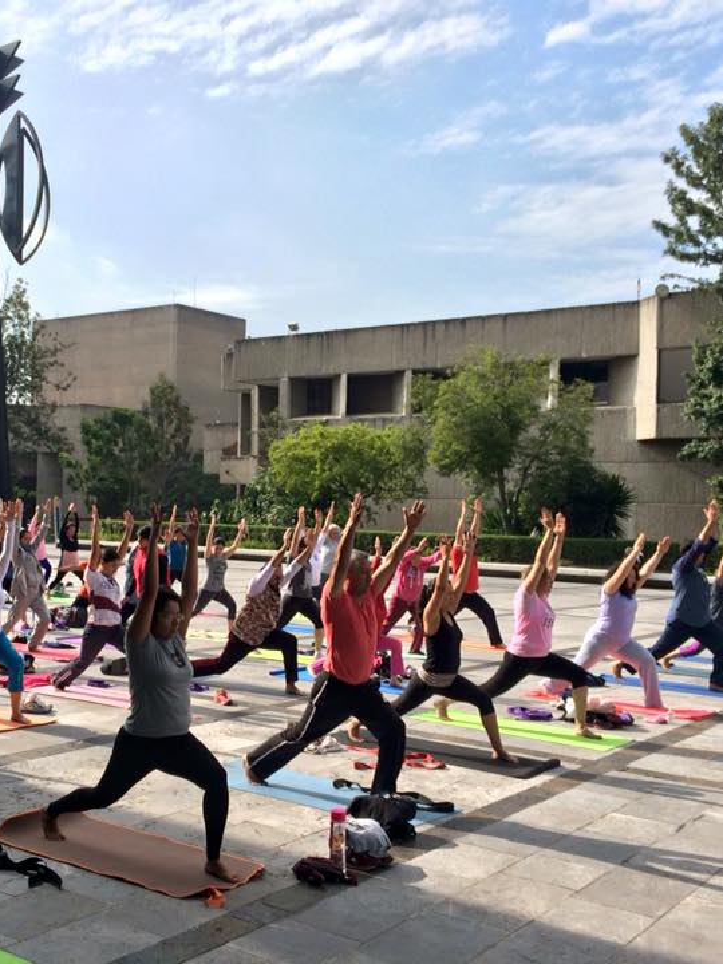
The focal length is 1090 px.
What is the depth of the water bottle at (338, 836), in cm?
602.0
